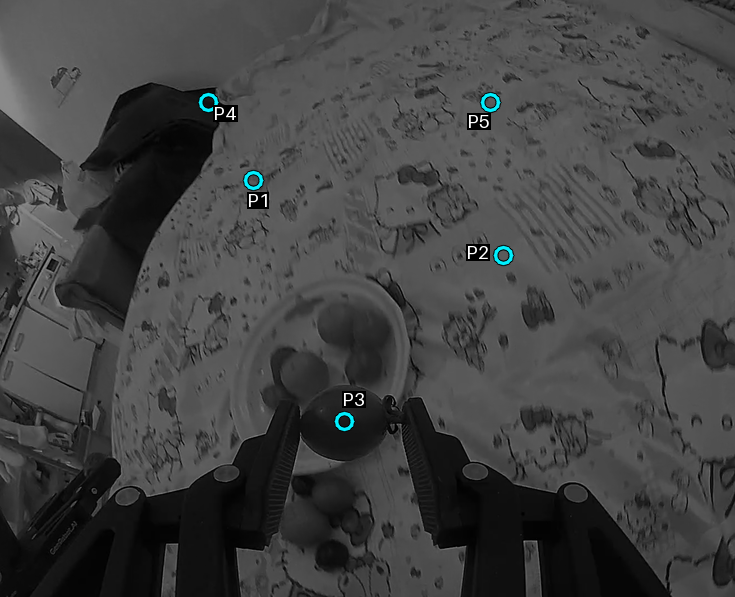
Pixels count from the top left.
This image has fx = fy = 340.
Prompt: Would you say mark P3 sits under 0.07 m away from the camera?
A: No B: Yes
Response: A

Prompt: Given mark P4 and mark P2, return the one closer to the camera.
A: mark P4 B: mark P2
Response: B

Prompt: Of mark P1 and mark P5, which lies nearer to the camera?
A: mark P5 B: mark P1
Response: A

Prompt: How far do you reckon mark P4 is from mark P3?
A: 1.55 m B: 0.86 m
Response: A

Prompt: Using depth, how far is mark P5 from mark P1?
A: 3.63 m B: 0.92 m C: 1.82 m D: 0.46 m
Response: D

